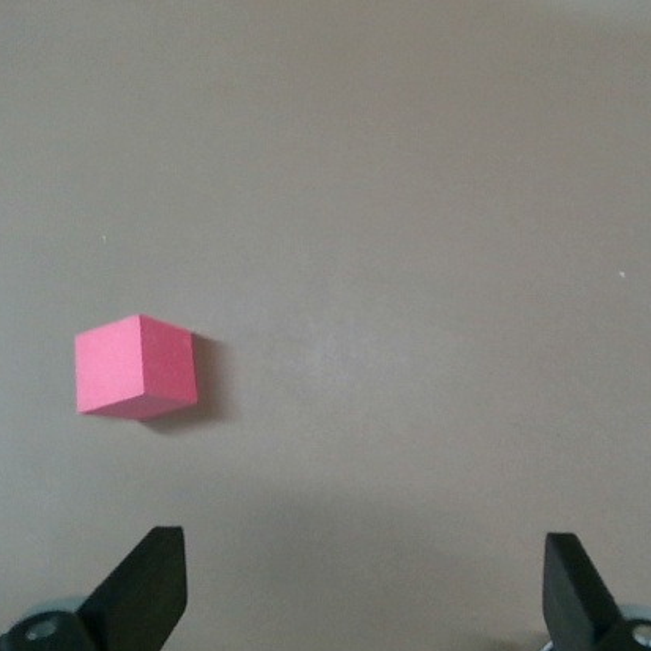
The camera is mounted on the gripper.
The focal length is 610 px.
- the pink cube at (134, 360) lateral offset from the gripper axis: 17.5 centimeters to the left
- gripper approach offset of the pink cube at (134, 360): 25.7 centimeters
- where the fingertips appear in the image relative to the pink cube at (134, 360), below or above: below
